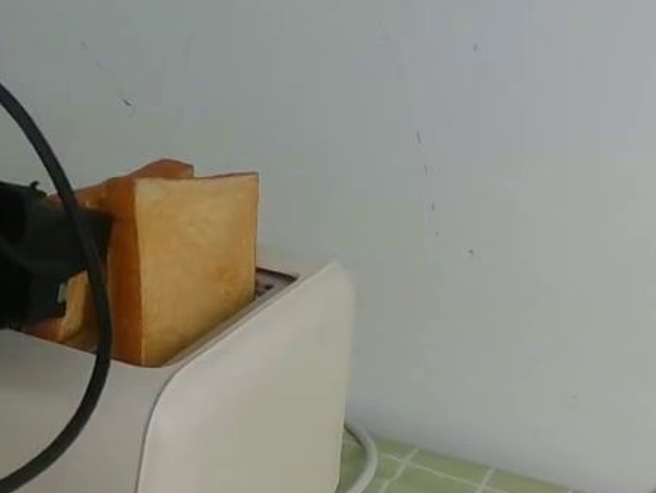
Q: How far into the scene is pixel (613,72), counting from the camera? A rough figure will do. Say it as you would aloud.
A: seventy-six centimetres
Q: Estimate the distance from the camera to pixel (626,371). A rough figure will do. Say it as you would aloud.
A: eighty-one centimetres
Q: Tell me how far into the scene pixel (241,310) sits, measured from the camera. A rough figure will do. Say it as you would aloud.
A: sixty-two centimetres
Q: Work out how far pixel (359,23) is from the camera's viewpoint. A rough figure will do. Say it as you would aloud.
A: eighty-one centimetres
